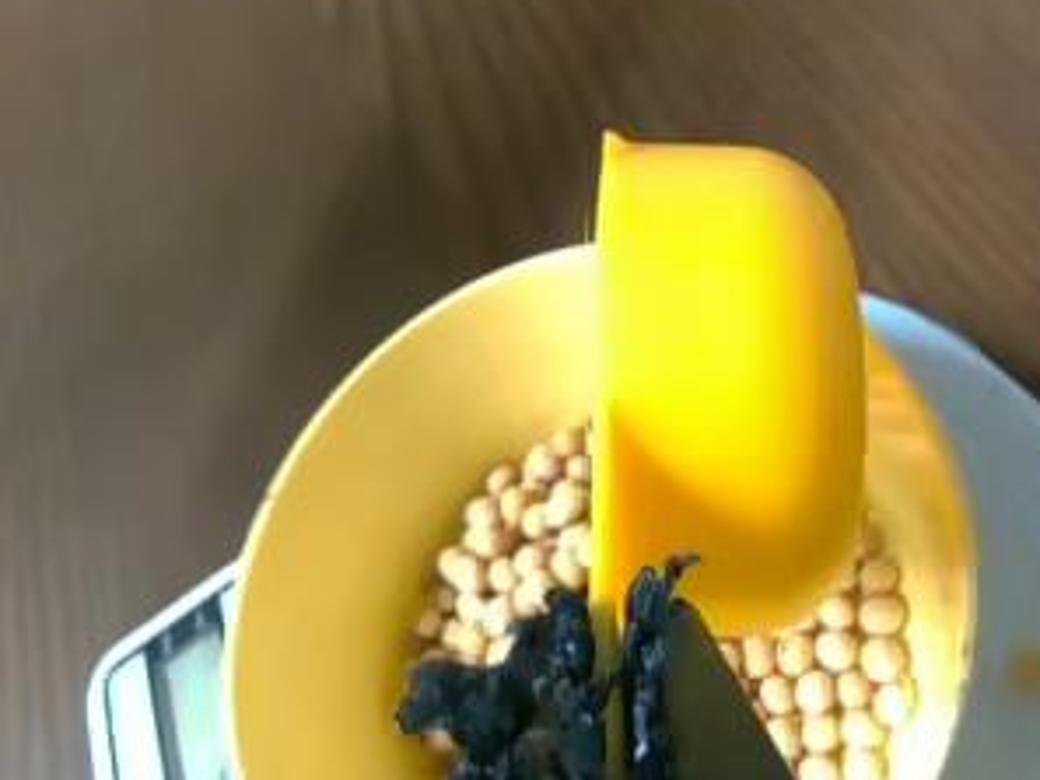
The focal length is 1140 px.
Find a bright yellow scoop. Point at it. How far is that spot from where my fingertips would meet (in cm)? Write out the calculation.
Where the fingertips would meet: at (574, 711), depth ≈ 9.5 cm
Bright yellow scoop: at (719, 372), depth ≈ 12.8 cm
Forward = object depth - fingertip depth = 12.8 - 9.5 = 3.3 cm
Right of the fingertips ≈ 1.6 cm
Down from the fingertips ≈ -2.6 cm
Distance = √(forward² + right² + down²) = √(3.3² + 1.6² + (-2.6)²) = 4.5 cm
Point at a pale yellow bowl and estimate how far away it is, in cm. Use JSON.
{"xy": [327, 543], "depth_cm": 20.3}
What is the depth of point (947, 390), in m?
0.212
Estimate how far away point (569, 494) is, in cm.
21.3
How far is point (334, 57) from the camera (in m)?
0.405
